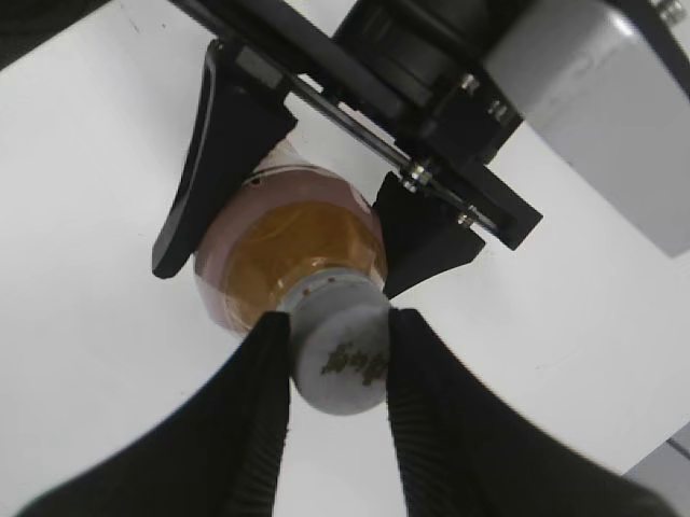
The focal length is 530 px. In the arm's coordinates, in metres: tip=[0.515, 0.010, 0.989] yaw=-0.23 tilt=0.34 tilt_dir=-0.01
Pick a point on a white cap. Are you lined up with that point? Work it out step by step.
White cap: pixel (343, 359)
Spot straight below the gripper: (342, 349)
Gap right in the picture ≈ -0.001 m
Gap up in the picture ≈ -0.001 m
Picture right, in the arm's axes = (cos(yaw), sin(yaw)) = (cos(-0.23), sin(-0.23)) = (0.974, -0.228)
Picture up, in the arm's axes = (-sin(yaw), cos(yaw)) = (0.228, 0.974)
Move = gap right × picture right + gap up × picture up = -0.001 × (0.974, -0.228) + (-0.001) × (0.228, 0.974) = (-0.001, -0.001) m
Target = tip + move = (0.515, 0.010) + (-0.001, -0.001) = (0.514, 0.009) m
Distance to move = √((-0.001)² + (-0.001)²) = 0.001 m
Lined up (within 0.02 m)? 0.001 < 0.02, so yes
